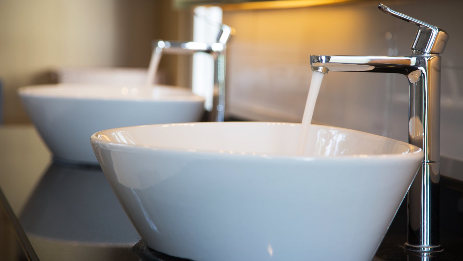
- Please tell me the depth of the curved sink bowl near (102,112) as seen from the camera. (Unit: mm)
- 1516 millimeters.
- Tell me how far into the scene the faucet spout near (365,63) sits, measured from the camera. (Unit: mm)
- 969 millimeters.
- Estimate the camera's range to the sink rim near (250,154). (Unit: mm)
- 829 millimeters.
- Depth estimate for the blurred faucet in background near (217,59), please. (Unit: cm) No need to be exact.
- 187 centimeters.
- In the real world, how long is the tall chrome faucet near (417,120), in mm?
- 315 millimeters.
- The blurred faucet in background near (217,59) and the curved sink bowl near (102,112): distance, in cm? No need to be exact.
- 44 centimeters.
